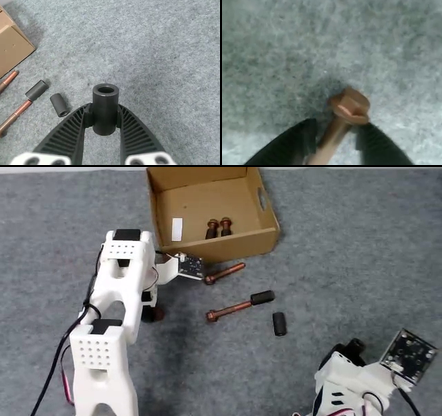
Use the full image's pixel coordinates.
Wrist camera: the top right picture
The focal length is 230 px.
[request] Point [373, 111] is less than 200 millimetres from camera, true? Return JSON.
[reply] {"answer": true}
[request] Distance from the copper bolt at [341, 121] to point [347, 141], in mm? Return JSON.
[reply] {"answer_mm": 20}
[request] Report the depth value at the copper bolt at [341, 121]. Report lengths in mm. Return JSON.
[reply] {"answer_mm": 112}
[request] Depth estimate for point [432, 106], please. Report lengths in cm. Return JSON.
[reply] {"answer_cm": 12.7}
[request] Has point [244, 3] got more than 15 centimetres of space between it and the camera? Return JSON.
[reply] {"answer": false}
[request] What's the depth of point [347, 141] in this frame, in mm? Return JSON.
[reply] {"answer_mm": 126}
